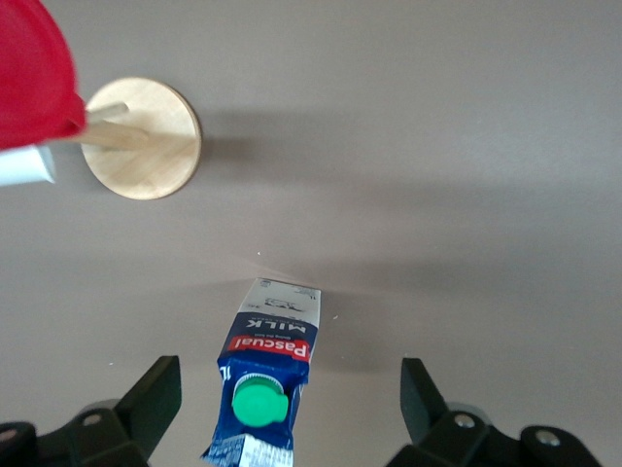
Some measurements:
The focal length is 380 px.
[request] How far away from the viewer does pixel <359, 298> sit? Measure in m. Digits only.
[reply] 0.433
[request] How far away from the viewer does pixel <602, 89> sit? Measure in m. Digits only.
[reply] 0.392
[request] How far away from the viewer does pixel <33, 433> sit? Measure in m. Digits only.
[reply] 0.102
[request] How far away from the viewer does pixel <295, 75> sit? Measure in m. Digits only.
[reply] 0.391
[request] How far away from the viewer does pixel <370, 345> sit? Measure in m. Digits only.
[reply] 0.444
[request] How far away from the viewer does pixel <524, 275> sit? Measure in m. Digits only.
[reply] 0.428
